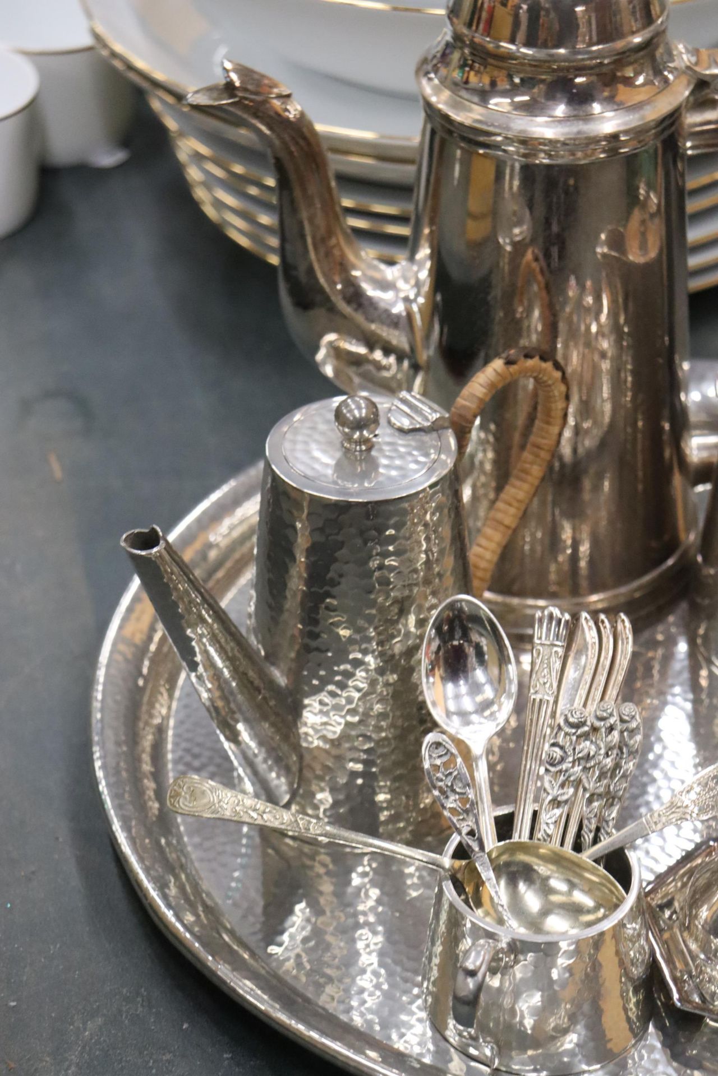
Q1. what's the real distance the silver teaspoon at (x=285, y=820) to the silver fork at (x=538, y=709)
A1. Roughly 9 centimetres

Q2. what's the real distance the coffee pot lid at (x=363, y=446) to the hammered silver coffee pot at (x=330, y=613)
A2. Roughly 6 centimetres

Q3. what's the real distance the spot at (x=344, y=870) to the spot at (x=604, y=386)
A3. Roughly 19 centimetres

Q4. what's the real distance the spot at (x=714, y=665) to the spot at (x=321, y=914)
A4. Roughly 18 centimetres

